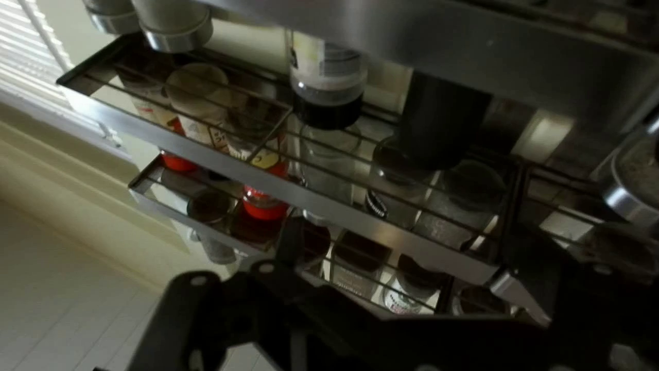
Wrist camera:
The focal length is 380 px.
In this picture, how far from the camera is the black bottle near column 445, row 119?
~19.1 centimeters.
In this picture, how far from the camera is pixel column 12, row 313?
~128.5 centimeters.
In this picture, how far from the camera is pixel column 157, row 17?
~22.9 centimeters.
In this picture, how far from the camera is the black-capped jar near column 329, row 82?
~20.1 centimeters.
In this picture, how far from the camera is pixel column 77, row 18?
~30.5 centimeters.
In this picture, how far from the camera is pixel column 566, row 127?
~21.7 centimeters.
